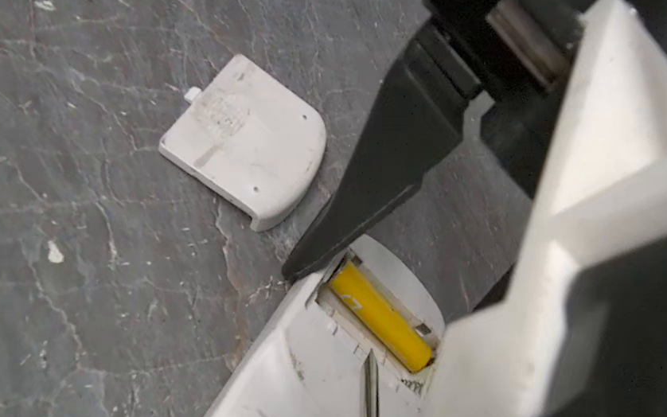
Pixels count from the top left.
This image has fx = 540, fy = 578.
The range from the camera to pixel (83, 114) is 6.3 in.
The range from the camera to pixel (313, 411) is 5.8 in.
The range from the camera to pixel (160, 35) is 7.3 in.
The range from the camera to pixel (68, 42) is 6.6 in.
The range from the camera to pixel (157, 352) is 5.7 in.
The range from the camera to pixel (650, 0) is 4.3 in.
